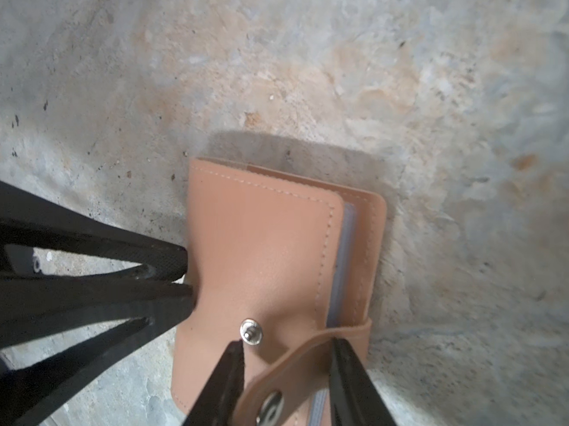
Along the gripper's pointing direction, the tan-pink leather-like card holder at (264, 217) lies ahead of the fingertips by 3.2 cm.
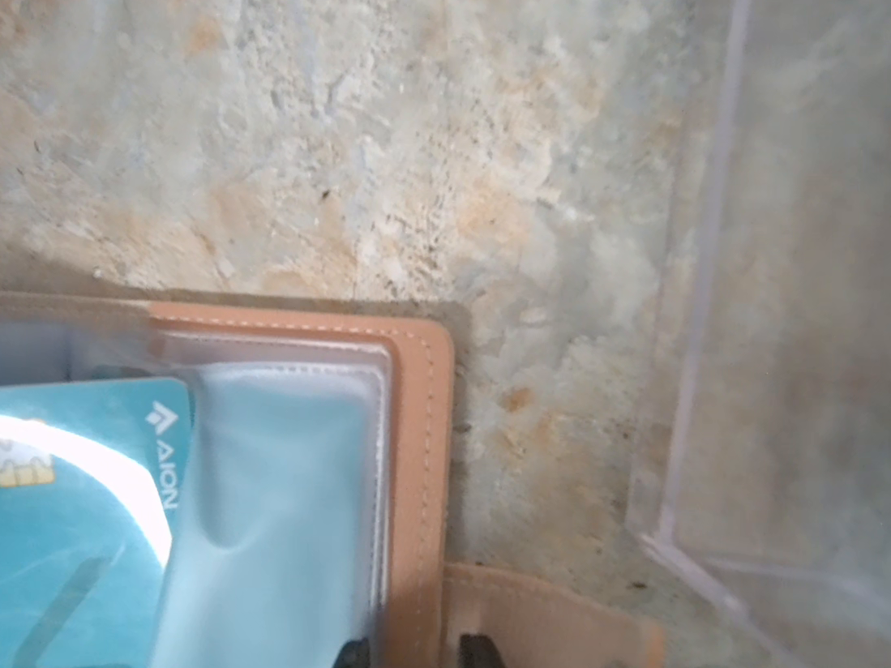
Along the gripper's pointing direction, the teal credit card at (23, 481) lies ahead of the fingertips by 1.1 cm.
